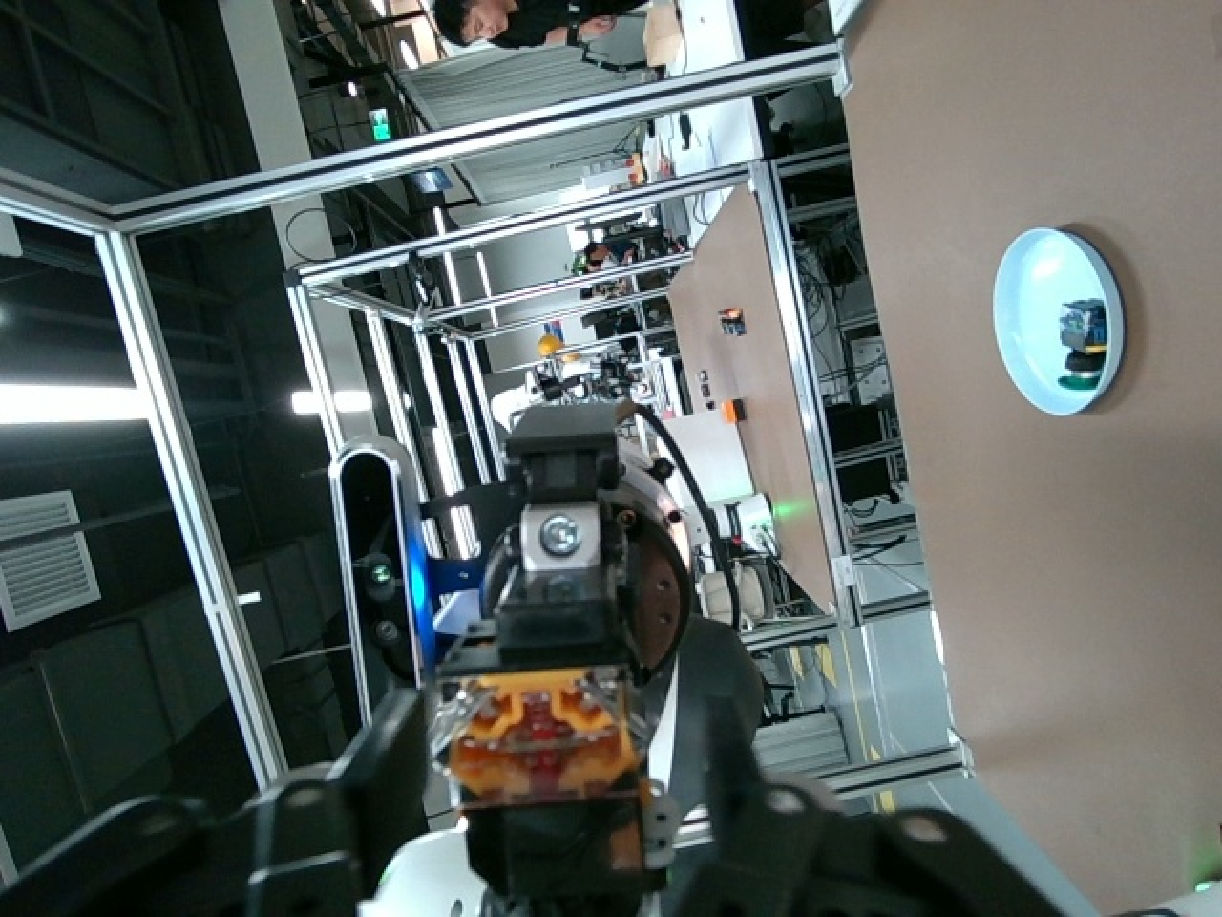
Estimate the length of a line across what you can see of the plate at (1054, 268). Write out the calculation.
Real size ≈ 17.7 cm
Edge pixels: (1050, 230), (1067, 413)
Size in the image = √((1067 - 1050)² + (413 - 230)²) = 184 px
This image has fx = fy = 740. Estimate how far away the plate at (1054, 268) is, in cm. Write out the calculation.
Depth = focal length × real size / size in the image = 740 × 17.7 / 184 = 71.2 cm
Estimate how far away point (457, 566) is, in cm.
29.6
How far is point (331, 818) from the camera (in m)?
0.110
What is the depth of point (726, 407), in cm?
268.1
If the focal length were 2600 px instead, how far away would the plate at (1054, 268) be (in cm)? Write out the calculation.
Depth = focal length × real size / size in the image = 2600 × 17.7 / 184 = 250.1 cm
